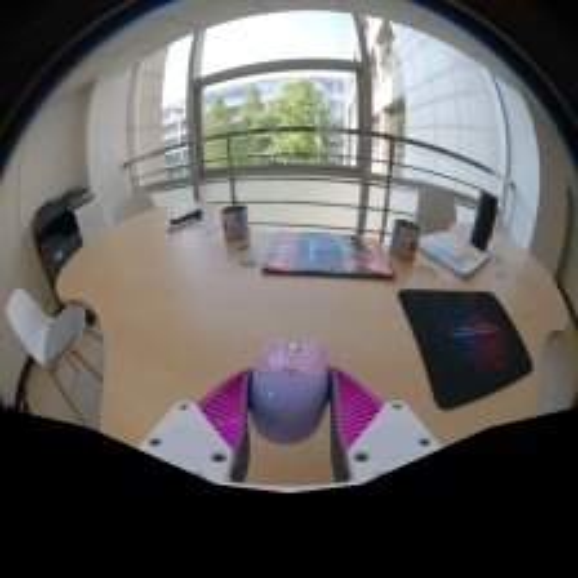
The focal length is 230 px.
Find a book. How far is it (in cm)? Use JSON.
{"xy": [313, 254], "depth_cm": 51.1}
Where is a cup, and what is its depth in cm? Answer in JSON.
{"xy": [406, 236], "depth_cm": 45.8}
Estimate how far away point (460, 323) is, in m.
0.32
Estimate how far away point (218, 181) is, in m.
1.85
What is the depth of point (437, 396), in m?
0.22
